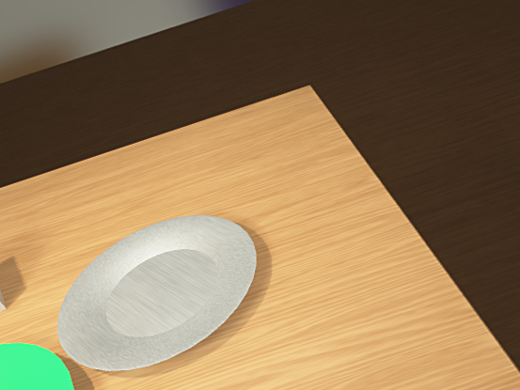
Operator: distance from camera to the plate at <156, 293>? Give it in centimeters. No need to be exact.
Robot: 55
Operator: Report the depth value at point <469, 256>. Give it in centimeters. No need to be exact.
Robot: 149
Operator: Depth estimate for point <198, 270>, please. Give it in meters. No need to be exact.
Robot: 0.56
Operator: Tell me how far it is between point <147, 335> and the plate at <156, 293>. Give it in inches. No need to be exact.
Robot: 2
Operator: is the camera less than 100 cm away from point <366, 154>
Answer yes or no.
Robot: no
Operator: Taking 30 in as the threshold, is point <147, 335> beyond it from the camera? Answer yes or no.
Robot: no
